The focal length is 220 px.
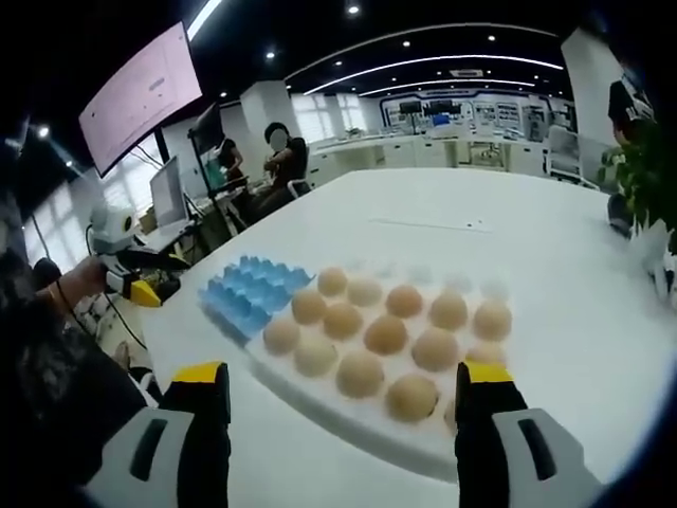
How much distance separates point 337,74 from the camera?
13.547ft

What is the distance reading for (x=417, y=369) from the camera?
17.9 cm

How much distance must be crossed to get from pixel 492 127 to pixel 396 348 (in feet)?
11.193

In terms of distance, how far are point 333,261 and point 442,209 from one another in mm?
321

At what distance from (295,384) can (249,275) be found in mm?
249

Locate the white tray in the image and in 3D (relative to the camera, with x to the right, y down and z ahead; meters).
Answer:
(360, 407), at (0.015, 0.125, 0.162)

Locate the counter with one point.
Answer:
(593,286)

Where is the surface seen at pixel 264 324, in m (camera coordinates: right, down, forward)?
(-0.102, 0.083, 0.276)

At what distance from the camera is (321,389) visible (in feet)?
0.608

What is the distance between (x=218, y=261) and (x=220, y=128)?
1384 mm

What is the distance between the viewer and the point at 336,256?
1.457 ft

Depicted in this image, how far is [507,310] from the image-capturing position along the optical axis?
0.588 feet

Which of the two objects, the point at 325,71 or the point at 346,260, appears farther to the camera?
the point at 325,71

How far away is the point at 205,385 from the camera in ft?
0.237

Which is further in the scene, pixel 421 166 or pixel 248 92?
pixel 248 92

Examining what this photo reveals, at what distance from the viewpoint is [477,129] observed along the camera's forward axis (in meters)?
2.224

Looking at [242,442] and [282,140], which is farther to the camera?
[282,140]

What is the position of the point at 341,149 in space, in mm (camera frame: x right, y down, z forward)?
(-18, -1731, 3149)

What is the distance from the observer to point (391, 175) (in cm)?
92.5
